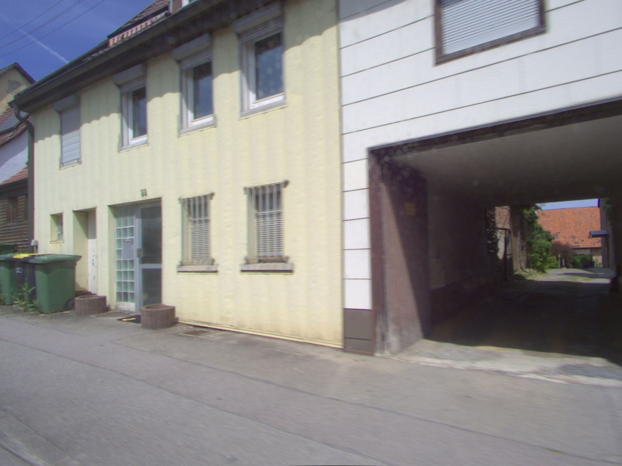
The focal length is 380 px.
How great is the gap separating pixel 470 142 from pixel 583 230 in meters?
49.2

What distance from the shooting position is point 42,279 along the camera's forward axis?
7.58 m

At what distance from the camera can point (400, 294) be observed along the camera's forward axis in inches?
184

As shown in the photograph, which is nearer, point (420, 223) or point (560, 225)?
point (420, 223)

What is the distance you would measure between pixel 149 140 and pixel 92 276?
348 cm

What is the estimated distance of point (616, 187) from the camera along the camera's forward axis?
7.45 meters

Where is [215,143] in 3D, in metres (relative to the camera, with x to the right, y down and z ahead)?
(-1.50, -1.37, 6.16)

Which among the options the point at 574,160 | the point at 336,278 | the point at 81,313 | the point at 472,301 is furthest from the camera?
the point at 472,301

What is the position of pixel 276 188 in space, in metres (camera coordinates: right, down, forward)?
(-0.47, -0.59, 5.40)

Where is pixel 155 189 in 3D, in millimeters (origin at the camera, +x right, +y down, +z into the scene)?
(-2733, -734, 6941)

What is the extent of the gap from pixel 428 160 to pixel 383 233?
1.28 meters

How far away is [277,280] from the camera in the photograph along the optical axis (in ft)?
17.5

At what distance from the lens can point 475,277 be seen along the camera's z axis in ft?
28.3

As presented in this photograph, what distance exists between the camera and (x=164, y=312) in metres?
6.06

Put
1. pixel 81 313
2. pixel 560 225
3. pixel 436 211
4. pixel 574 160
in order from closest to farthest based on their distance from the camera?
pixel 574 160 < pixel 436 211 < pixel 81 313 < pixel 560 225

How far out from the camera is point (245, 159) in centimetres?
577

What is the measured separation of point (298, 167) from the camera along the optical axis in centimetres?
521

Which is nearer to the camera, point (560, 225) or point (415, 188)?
point (415, 188)

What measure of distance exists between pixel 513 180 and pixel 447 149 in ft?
10.0

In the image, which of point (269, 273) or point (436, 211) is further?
point (436, 211)

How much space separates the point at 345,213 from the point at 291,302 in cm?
140

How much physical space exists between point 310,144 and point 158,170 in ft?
10.5

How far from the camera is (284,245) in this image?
528cm
